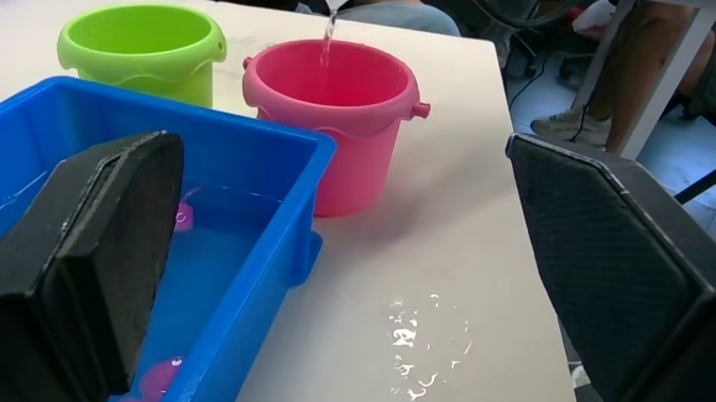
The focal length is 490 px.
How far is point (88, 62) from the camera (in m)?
0.319
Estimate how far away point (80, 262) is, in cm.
5.7
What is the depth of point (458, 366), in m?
0.252
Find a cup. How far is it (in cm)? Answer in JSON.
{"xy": [170, 68], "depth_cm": 32.7}
